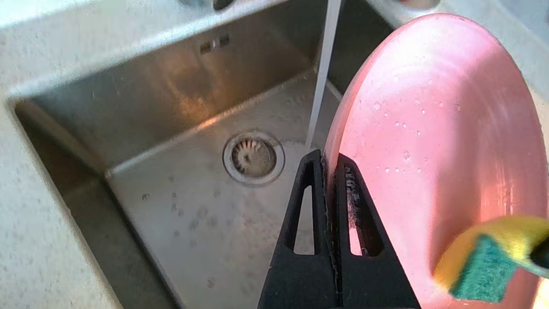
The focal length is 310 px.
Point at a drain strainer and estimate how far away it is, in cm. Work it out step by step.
Location: (253, 154)
Endpoints: (224, 166), (283, 151)
Size in pixels = √((283 - 224)² + (166 - 151)²) = 61 px
Actual size ≈ 11.6 cm
Depth = focal length · actual size / size in pixels = 310 · 11.6 / 61 = 59.0 cm
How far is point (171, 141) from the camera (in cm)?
57.7
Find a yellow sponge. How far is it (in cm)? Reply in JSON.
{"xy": [528, 234], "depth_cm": 17.7}
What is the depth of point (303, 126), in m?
0.638
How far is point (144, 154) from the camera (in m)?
0.560
